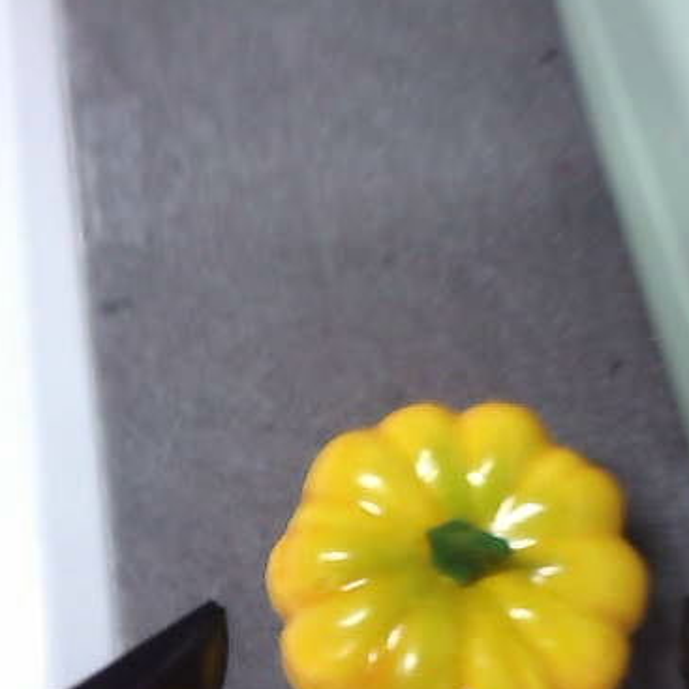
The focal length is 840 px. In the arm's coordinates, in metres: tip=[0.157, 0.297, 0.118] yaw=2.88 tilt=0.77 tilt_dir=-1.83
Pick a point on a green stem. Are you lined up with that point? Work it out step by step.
Green stem: pixel (468, 551)
Spot straight below the gripper: (456, 656)
Gap right in the picture ≈ 0.002 m
Gap up in the picture ≈ 0.019 m
Picture right, in the arm's axes = (cos(yaw), sin(yaw)) = (cos(2.88), sin(2.88)) = (-0.966, 0.259)
Picture up, in the arm's axes = (-sin(yaw), cos(yaw)) = (-0.259, -0.966)
Move = gap right × picture right + gap up × picture up = 0.002 × (-0.966, 0.259) + 0.019 × (-0.259, -0.966) = (-0.007, -0.018) m
Target = tip + move = (0.157, 0.297) + (-0.007, -0.018) = (0.150, 0.279) m
Distance to move = √((-0.007)² + (-0.018)²) = 0.019 m
Lined up (within 0.02 m)? 0.019 < 0.02, so yes
